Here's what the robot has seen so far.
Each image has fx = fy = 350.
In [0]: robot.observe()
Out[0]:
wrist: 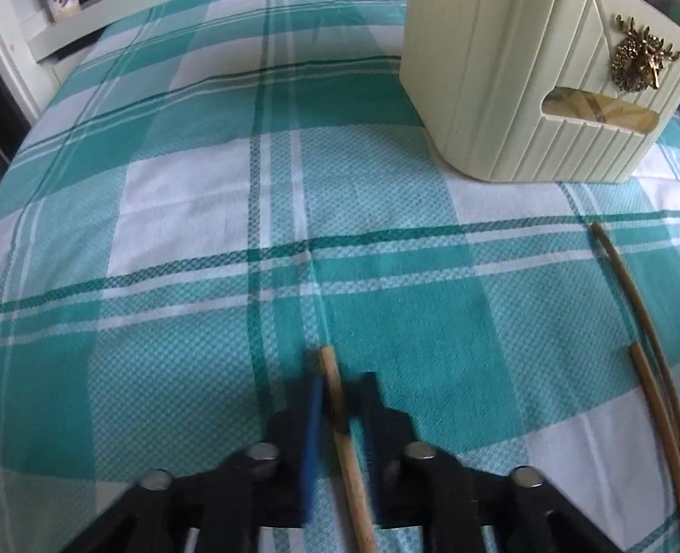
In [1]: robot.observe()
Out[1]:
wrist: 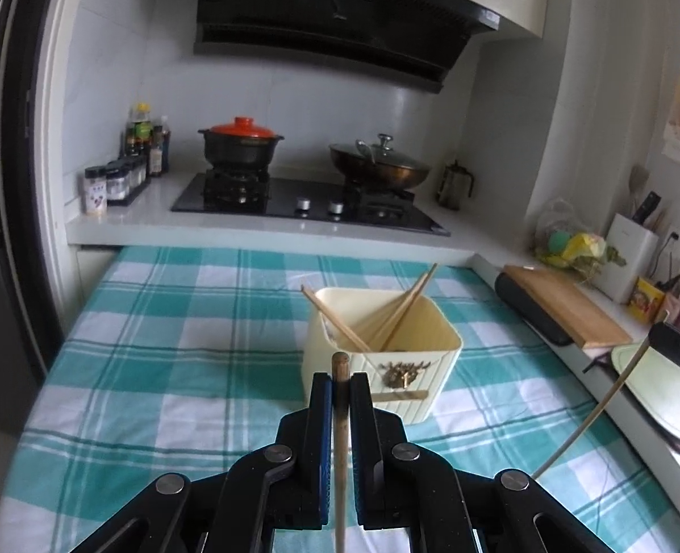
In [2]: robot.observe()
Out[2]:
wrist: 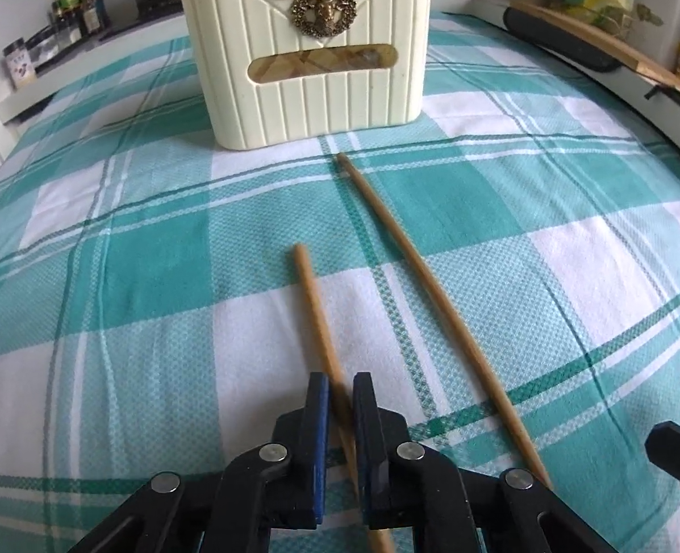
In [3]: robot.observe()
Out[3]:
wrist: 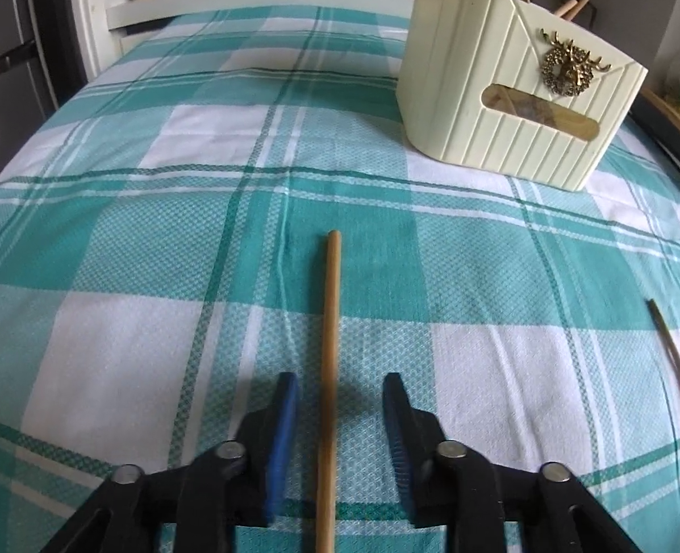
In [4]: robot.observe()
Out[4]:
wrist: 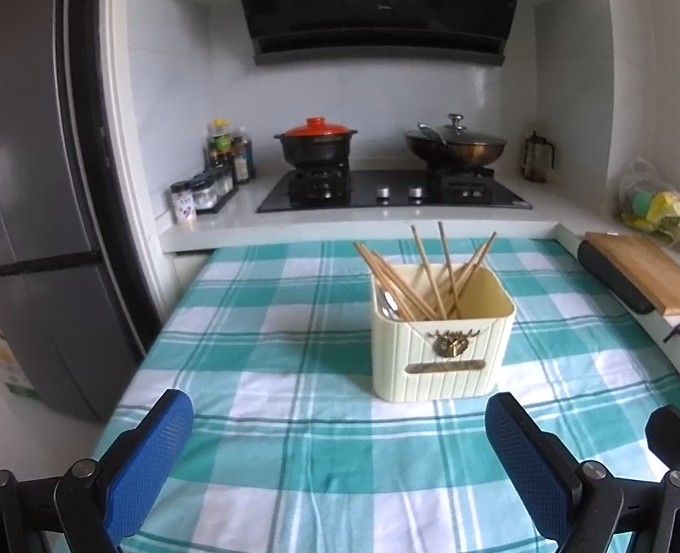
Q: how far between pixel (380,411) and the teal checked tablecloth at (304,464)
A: 11.3 cm.
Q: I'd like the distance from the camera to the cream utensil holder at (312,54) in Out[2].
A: 18.7 cm.
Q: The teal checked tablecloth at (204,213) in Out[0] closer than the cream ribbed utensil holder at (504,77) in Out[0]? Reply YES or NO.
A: NO.
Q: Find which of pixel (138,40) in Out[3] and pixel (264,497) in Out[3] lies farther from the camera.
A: Pixel (138,40) in Out[3].
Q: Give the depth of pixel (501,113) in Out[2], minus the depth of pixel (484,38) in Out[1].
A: -80.5 cm.
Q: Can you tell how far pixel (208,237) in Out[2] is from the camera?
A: 18.1 cm.
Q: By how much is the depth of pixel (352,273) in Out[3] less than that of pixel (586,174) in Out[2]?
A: 5.7 cm.
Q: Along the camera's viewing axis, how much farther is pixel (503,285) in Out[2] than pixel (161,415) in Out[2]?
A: 3.5 cm.
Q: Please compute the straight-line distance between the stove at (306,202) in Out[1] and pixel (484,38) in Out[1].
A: 102.2 cm.
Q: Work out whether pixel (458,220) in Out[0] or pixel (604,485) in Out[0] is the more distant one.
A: Pixel (458,220) in Out[0].
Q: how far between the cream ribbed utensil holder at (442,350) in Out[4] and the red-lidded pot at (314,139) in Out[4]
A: 75.5 cm.
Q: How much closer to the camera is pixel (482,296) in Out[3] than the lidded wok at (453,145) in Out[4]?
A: 70.7 cm.
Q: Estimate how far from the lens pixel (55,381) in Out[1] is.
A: 33.2 cm.
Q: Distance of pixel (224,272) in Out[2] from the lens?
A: 16.6 cm.
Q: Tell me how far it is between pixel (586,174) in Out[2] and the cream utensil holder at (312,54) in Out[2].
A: 21.8 cm.
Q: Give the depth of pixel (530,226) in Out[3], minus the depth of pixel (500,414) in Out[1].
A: -25.2 cm.
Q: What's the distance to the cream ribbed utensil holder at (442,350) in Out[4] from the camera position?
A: 36.3 cm.
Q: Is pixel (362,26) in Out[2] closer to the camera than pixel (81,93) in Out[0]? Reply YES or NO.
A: YES.
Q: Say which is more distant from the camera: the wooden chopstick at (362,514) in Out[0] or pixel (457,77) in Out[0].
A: Pixel (457,77) in Out[0].
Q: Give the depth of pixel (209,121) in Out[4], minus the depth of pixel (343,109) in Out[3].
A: 88.0 cm.
